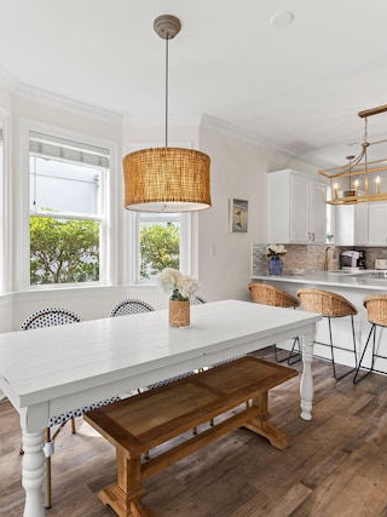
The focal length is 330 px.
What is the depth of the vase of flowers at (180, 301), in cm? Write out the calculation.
Edge pixels: (170, 267), (185, 327)
True size ~ 37.9 cm
Size in pixels = sqrt((185 - 170)**2 + (327 - 267)**2) = 62 px
Distance = focal length * true size / size in pixels = 330 * 37.9 / 62 = 201.7 cm
